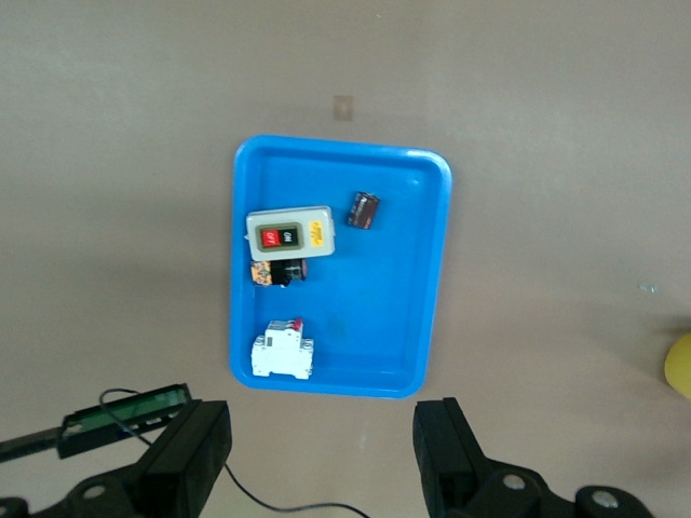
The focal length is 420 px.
[INFO] the blue tray @ (365,299) breadth (centimetres): 26.1
[INFO] the cream plastic switch box @ (298,232) length (centimetres): 10.4
[INFO] the cream plastic switch box @ (298,232) → the blue tray @ (365,299) length (centimetres): 14.1
[INFO] the cream plastic switch box @ (298,232) est. width (centimetres): 6.0
[INFO] the cream plastic switch box @ (298,232) depth (from camera) (centimetres): 49.5
[INFO] distance from camera to the blue tray @ (365,299) (centimetres): 57.1
